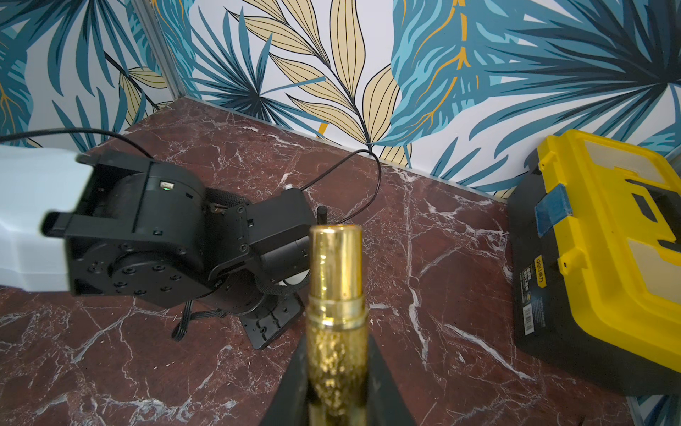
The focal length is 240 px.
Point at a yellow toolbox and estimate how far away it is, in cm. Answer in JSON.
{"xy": [596, 236], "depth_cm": 29.0}
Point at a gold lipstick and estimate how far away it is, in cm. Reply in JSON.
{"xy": [336, 265], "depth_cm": 7.1}
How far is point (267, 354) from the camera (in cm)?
34.2
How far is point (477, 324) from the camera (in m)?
0.388
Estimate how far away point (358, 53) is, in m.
0.520
